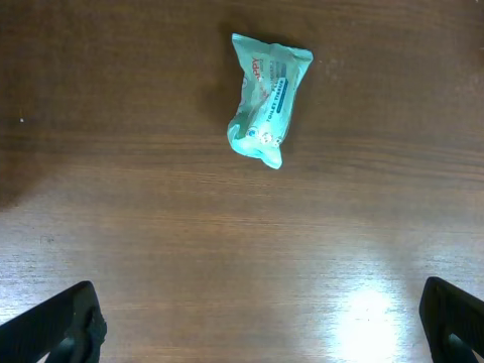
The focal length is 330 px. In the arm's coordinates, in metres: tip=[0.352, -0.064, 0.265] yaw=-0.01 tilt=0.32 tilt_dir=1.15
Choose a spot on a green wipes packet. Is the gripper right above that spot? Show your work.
Green wipes packet: at (275, 64)
Spot straight below the gripper: (227, 173)
Offset right in the image ≈ 0.044 m
Offset up in the image ≈ 0.110 m
Image right, in the arm's axes = (cos(yaw), sin(yaw)) = (cos(-0.01), sin(-0.01)) = (1.000, -0.010)
Image up, in the arm's axes = (-sin(yaw), cos(yaw)) = (0.010, 1.000)
Move = offset right × image right + offset up × image up = 0.044 × (1.000, -0.010) + 0.110 × (0.010, 1.000) = (0.045, 0.110) m
Target = tip + move = (0.352, -0.064) + (0.045, 0.110) = (0.397, 0.046) m
Distance to move = √(0.045² + 0.110²) = 0.119 m
Lined up (within 0.02 m)? 0.119 ≥ 0.02, so no
